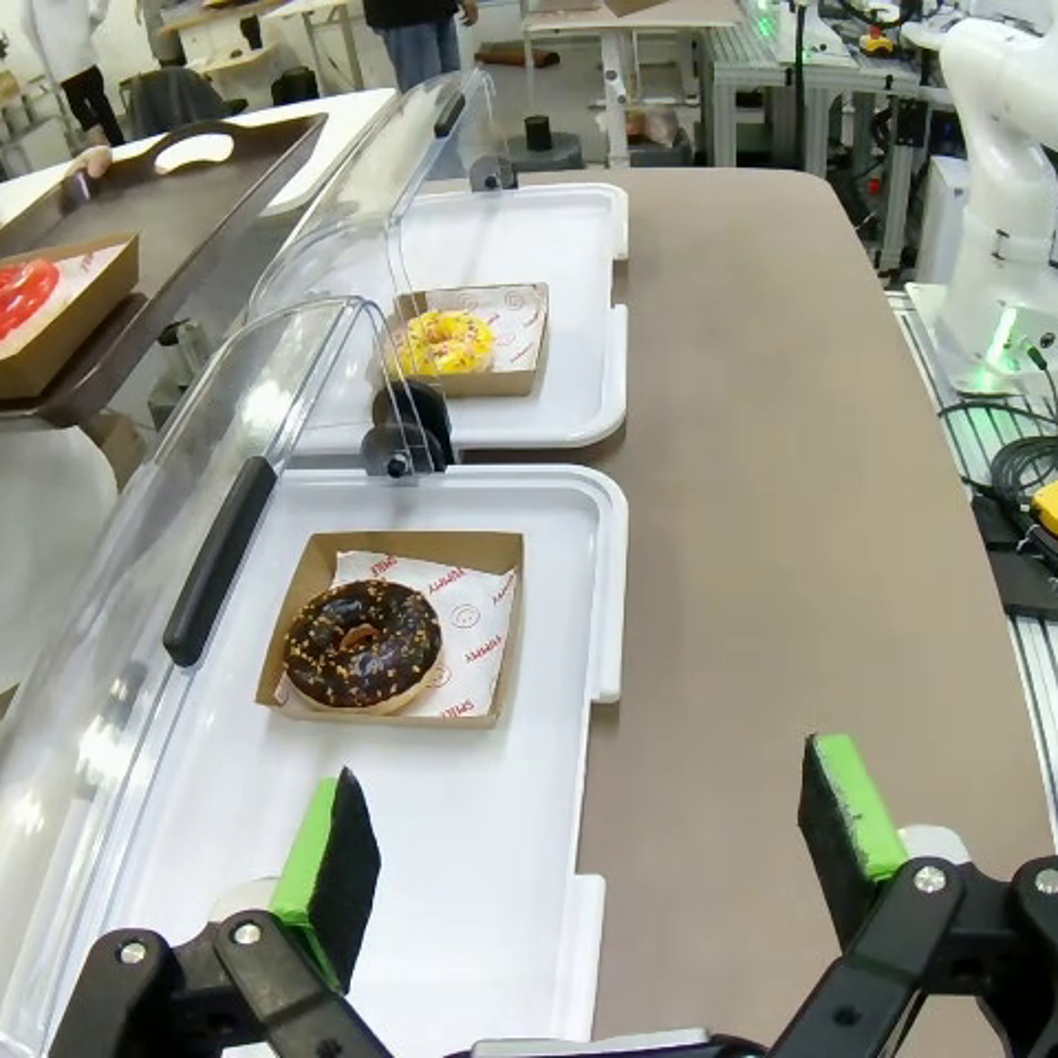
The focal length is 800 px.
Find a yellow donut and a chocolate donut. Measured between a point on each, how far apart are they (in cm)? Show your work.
Yellow donut: pixel (441, 342), depth ≈ 65.2 cm
Chocolate donut: pixel (364, 640), depth ≈ 45.2 cm
Offset in the image plane ≈ 22.4 cm
Depth offset = 65.2 − 45.2 = 20.0 cm
Straight-line distance = √(offset in the image plane² + depth offset²) = √(22.4² + 20.0²) = 30.0 cm
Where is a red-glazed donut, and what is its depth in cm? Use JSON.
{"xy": [1, 298], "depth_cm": 37.2}
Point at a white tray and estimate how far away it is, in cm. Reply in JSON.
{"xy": [481, 946], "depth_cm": 35.3}
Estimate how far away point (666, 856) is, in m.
0.380
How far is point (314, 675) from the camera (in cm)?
43.3
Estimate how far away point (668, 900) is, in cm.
36.3
